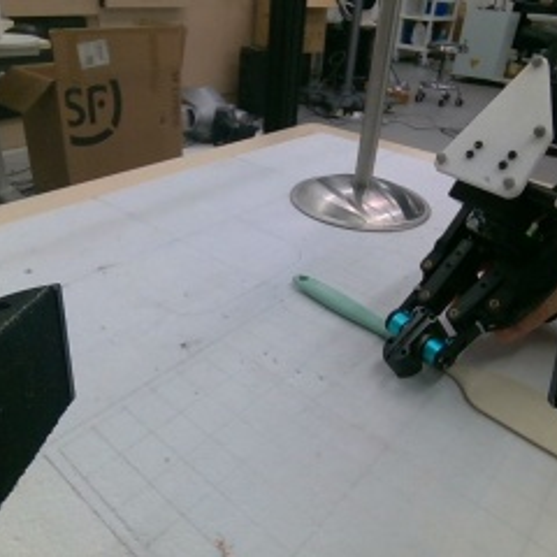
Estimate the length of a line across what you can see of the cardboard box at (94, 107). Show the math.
Actual size ≈ 59.0 cm
Endpoints: (15, 110), (180, 105)
Size in pixels = √((180 − 15)² + (110 − 105)²) = 165 px
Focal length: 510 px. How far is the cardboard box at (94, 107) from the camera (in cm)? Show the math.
Distance = focal length × actual size / size in pixels = 510 × 59.0 / 165 = 182.4 cm
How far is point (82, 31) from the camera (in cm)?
154.3
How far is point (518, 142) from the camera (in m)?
0.251
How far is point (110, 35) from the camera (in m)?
1.619
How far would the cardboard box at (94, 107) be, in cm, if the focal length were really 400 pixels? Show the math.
Distance = focal length × actual size / size in pixels = 400 × 59.0 / 165 = 143.0 cm
